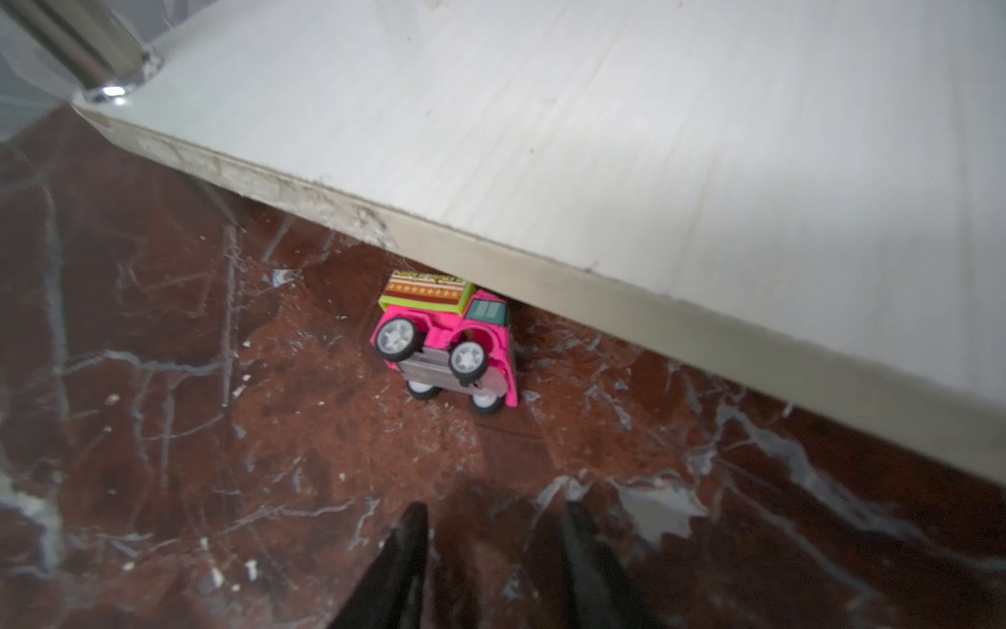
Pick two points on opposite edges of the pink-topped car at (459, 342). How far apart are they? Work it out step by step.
Actual size ≈ 3.9 cm
Endpoints: (376, 327), (512, 353)
Size in pixels = √((512 - 376)² + (353 - 327)²) = 138 px
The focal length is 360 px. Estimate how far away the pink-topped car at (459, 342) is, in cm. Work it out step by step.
Distance from the camera = focal length · actual size / size in pixels = 360 · 3.9 / 138 = 10.2 cm
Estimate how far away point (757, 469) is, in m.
0.10
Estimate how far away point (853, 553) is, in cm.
8.7
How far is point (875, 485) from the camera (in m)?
0.09
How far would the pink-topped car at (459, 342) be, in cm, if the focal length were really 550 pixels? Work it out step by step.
Distance from the camera = focal length · actual size / size in pixels = 550 · 3.9 / 138 = 15.5 cm
